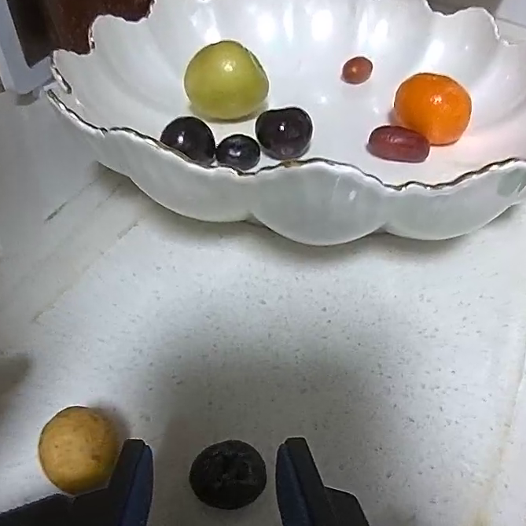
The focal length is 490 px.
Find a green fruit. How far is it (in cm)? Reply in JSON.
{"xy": [226, 79], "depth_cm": 23.9}
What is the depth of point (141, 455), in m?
0.110
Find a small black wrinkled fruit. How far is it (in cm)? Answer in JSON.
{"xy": [228, 473], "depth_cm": 13.6}
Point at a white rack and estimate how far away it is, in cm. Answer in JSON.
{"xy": [2, 9], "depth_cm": 28.3}
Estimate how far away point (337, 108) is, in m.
0.272
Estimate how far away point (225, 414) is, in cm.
16.2
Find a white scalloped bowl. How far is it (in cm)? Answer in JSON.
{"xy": [364, 209], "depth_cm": 14.3}
